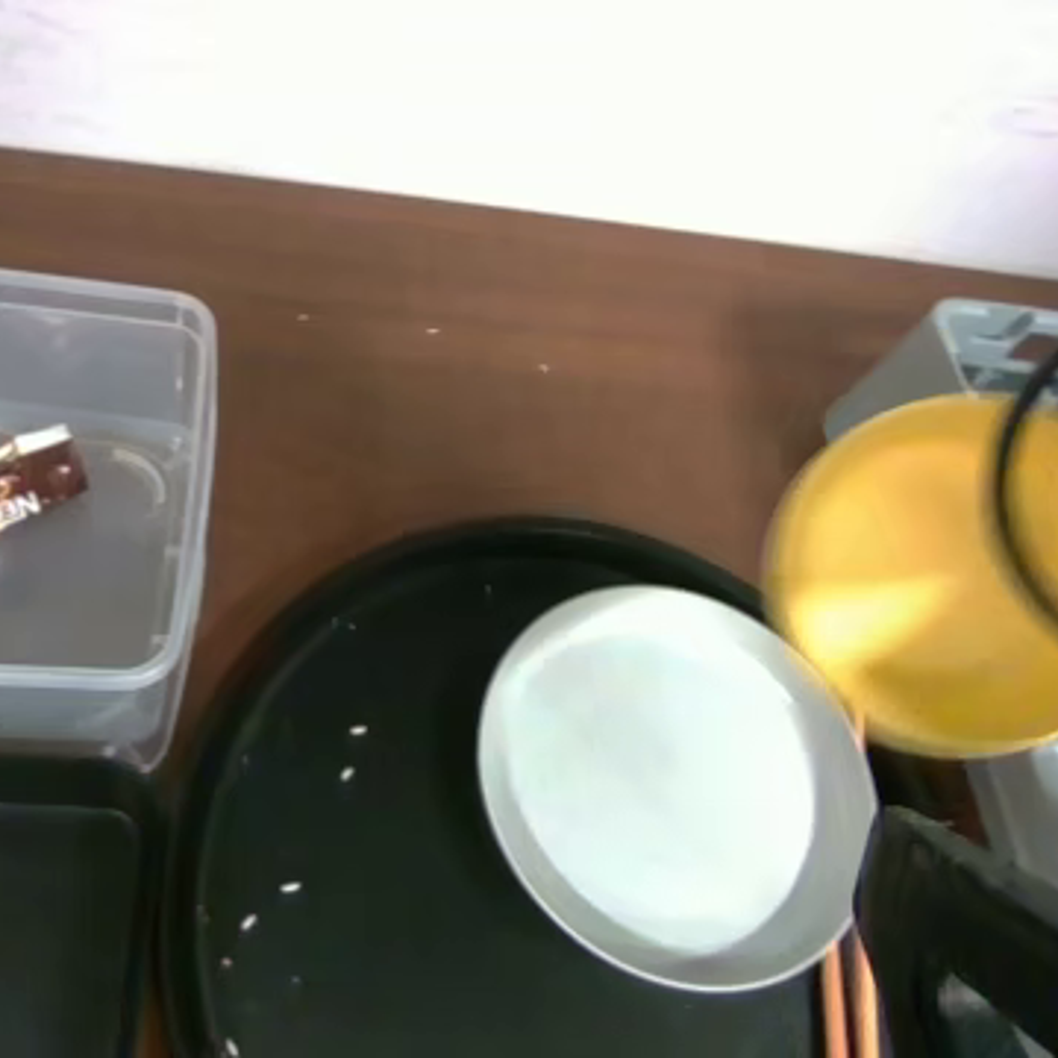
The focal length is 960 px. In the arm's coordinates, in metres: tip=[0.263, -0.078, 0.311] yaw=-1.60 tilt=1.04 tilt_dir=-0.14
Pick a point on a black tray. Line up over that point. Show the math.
Black tray: at (407, 959)
Where the gripper would land: below the image
Gap right in the image ≈ 0.064 m
Gap up in the image ≈ 0.042 m
Image right, in the arm's axes = (cos(yaw), sin(yaw)) = (cos(-1.60), sin(-1.60)) = (-0.029, -1.000)
Image up, in the arm's axes = (-sin(yaw), cos(yaw)) = (1.000, -0.029)
Move = gap right * image right + gap up * image up = 0.064 * (-0.029, -1.000) + 0.042 * (1.000, -0.029) = (0.040, -0.065) m
Goal = tip + move = (0.263, -0.078) + (0.040, -0.065) = (0.303, -0.143) m
Distance to move = sqrt(0.040^2 + (-0.065)^2) = 0.076 m
Lined up before moving (within 0.02 m)? 0.076 >= 0.02, so no
